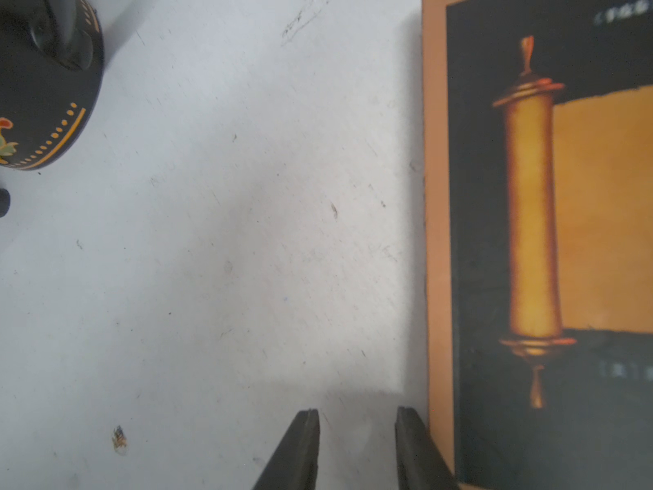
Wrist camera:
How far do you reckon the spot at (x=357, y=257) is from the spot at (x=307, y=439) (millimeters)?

About 61 millimeters apart.

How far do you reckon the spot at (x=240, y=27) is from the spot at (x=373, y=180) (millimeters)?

About 102 millimeters apart.

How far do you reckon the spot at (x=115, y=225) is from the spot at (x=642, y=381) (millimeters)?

About 220 millimeters apart.

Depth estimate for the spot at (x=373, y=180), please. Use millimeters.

That's 112 millimeters.

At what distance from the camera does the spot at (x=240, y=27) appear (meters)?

I'd estimate 0.139 meters.

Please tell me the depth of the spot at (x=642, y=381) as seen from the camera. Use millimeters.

Its depth is about 69 millimeters.

